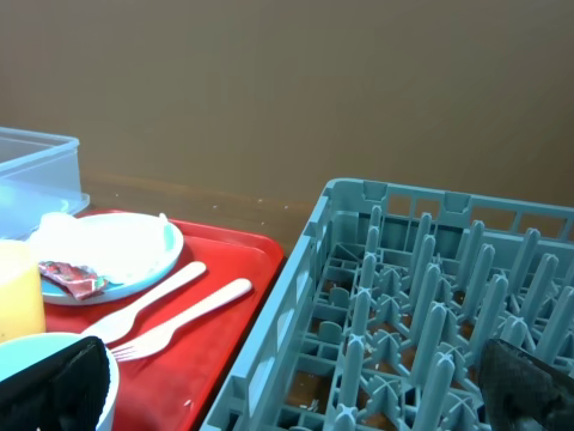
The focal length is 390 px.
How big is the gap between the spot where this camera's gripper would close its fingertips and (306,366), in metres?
0.25

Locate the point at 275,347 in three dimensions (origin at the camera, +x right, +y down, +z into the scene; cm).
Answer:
(-0.7, 8.7, 25.5)

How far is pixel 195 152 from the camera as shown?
0.67 m

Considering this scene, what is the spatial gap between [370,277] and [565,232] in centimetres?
22.5

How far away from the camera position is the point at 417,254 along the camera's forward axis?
418 millimetres

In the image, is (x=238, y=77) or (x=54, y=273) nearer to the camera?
(x=54, y=273)

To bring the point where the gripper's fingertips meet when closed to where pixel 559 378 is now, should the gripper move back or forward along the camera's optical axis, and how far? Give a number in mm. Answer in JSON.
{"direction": "back", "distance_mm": 25}

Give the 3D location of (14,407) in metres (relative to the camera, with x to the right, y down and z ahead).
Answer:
(-0.045, 0.032, 0.065)

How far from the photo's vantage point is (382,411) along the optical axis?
0.28 metres

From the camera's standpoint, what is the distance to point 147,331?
0.36 meters

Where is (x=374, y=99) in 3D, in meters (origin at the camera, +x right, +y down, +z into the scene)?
(0.127, -0.166, 0.556)

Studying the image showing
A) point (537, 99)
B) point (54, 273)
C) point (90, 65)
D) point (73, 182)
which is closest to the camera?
point (54, 273)

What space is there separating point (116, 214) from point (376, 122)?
383 millimetres

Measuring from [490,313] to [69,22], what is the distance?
74.3 cm

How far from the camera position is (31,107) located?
737 mm

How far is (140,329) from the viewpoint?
14.22 inches

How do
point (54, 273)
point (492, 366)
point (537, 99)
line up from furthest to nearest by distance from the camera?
1. point (537, 99)
2. point (54, 273)
3. point (492, 366)

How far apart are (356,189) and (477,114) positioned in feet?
0.70

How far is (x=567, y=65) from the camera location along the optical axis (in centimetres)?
47.1

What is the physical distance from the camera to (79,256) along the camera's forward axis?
0.46 meters

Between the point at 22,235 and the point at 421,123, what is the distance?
564 millimetres

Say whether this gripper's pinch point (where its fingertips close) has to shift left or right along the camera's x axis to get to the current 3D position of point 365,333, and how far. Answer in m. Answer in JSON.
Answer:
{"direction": "right", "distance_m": 0.070}

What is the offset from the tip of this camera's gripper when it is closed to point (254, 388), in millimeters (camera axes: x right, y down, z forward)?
(-20, 63, 124)

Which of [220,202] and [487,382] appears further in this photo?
[220,202]

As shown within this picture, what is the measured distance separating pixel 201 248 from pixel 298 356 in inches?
8.93

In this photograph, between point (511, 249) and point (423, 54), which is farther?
point (423, 54)

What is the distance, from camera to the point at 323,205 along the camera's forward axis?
0.40 metres
